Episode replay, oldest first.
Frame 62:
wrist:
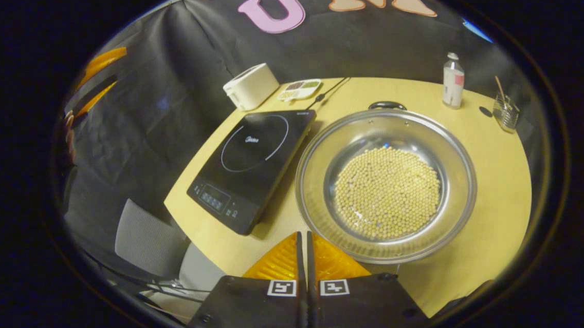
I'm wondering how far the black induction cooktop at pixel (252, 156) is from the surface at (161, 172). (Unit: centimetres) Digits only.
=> 75.1
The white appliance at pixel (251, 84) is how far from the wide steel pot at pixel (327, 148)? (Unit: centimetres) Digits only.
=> 49.8
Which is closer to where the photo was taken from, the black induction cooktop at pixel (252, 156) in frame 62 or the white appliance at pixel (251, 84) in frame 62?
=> black induction cooktop
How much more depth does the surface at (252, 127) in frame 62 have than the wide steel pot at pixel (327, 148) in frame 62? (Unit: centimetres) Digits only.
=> 15.0
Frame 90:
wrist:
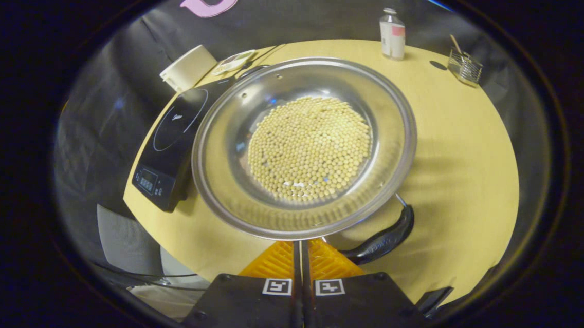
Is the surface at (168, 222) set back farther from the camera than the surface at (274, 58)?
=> no
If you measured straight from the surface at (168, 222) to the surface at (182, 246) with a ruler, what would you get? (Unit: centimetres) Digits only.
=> 7.2
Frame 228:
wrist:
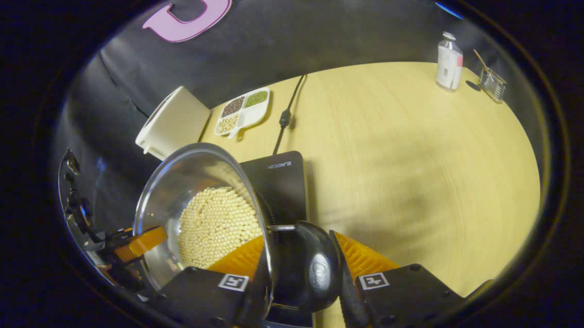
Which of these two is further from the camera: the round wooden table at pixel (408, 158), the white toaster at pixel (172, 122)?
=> white toaster
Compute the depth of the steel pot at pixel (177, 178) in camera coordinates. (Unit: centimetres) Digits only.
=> 21.0
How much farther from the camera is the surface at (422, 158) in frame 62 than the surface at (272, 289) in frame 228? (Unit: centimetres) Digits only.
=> 15.2
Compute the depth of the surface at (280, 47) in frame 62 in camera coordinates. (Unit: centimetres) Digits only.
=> 52.8
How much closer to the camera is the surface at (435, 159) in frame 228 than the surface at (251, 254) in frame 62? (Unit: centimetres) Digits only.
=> 6.1
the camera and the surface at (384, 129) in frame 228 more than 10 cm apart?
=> yes
